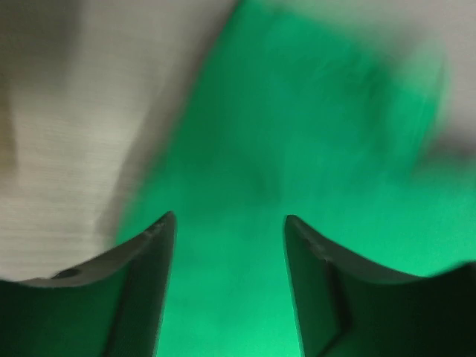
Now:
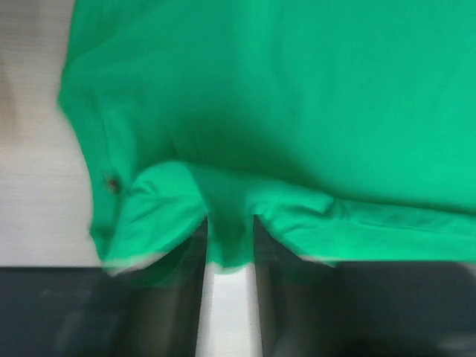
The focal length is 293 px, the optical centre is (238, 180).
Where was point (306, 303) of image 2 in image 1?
on the gripper
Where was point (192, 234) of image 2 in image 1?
on the gripper
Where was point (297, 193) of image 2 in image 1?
hidden
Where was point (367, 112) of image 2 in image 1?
[365, 185]
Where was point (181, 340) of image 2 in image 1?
on the gripper
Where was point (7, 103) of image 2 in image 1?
[6, 155]
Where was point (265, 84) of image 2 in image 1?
[290, 158]
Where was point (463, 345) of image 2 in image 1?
on the gripper
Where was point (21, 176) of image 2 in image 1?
[5, 230]
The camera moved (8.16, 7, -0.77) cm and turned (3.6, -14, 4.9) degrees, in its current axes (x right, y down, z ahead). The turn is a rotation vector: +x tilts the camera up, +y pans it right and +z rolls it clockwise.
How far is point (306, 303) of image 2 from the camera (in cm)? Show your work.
In image 1: it moves with the camera, so can't triangulate
Estimated depth ~ 4.9 cm
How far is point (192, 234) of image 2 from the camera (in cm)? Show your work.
In image 1: it moves with the camera, so can't triangulate
Estimated depth ~ 10.8 cm
